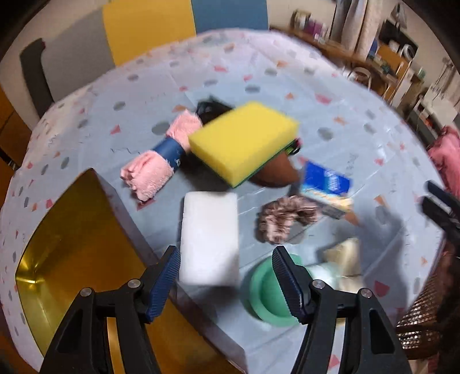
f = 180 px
Reading the photo as a north-up map, which of the yellow sponge at (244,141) or the striped scrunchie at (285,219) would you reach first when walking in from its northern edge?
Answer:
the yellow sponge
Scanning the image column by column from right to left, which do you reach first, the striped scrunchie at (285,219) or the white sponge block at (210,239)?
Answer:
the striped scrunchie
In this photo, which edge of the white sponge block at (210,239) faces toward the striped scrunchie at (285,219): right or left?
Answer:
right
